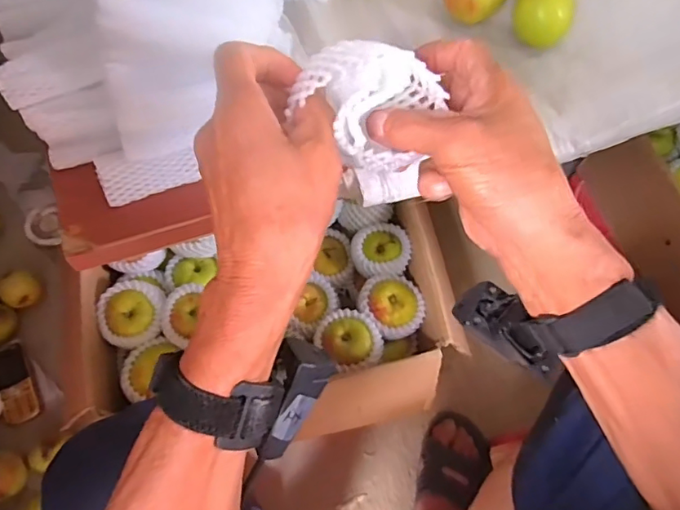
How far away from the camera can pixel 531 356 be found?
0.328 m

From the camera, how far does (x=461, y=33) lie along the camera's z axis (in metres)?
0.562

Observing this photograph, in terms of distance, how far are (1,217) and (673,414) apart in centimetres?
98.4

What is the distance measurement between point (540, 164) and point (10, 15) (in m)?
0.509

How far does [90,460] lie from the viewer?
1.133 ft

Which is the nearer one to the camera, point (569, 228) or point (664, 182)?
point (569, 228)

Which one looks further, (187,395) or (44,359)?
(44,359)

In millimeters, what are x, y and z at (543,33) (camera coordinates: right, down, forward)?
(209, -229, 547)

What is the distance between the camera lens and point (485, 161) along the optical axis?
0.276m

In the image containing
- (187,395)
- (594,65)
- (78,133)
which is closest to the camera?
(187,395)

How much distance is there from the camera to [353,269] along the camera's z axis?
2.327ft

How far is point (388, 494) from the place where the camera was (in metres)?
0.767

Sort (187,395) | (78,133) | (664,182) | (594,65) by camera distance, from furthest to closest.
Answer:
(664,182) > (594,65) > (78,133) > (187,395)

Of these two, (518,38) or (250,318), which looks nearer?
(250,318)

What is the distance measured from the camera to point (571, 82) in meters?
0.539

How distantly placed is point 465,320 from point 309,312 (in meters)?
0.346

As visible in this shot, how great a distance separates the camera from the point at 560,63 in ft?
1.827

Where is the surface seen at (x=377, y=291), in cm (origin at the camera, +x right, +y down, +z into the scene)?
(4.6, 4.5, 65.3)

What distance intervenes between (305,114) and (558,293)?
0.560ft

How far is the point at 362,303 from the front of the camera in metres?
0.654

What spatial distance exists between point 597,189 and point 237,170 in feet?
2.453

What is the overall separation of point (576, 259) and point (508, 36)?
38.5cm

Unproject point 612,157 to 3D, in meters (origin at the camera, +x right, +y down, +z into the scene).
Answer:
(0.415, -0.149, 0.813)
